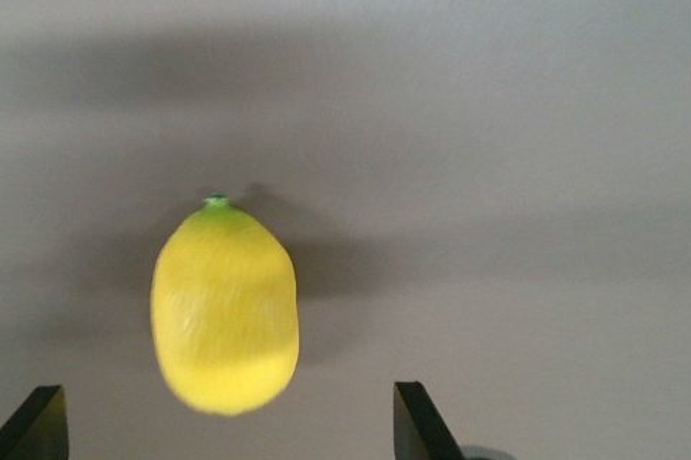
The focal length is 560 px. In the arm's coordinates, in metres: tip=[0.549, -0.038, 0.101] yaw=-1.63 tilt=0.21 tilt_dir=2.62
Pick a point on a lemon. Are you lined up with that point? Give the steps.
Lemon: pixel (226, 309)
Going straight down, the gripper lands at: (251, 302)
Gap right in the picture ≈ -0.009 m
Gap up in the picture ≈ -0.002 m
Picture right, in the arm's axes = (cos(yaw), sin(yaw)) = (cos(-1.63), sin(-1.63)) = (-0.059, -0.998)
Picture up, in the arm's axes = (-sin(yaw), cos(yaw)) = (0.998, -0.059)
Move = gap right × picture right + gap up × picture up = -0.009 × (-0.059, -0.998) + (-0.002) × (0.998, -0.059) = (-0.001, 0.009) m
Goal = tip + move = (0.549, -0.038) + (-0.001, 0.009) = (0.548, -0.029) m
Length of the move = √((-0.001)² + 0.009²) = 0.009 m
Lined up (within 0.02 m)? 0.009 < 0.02, so yes
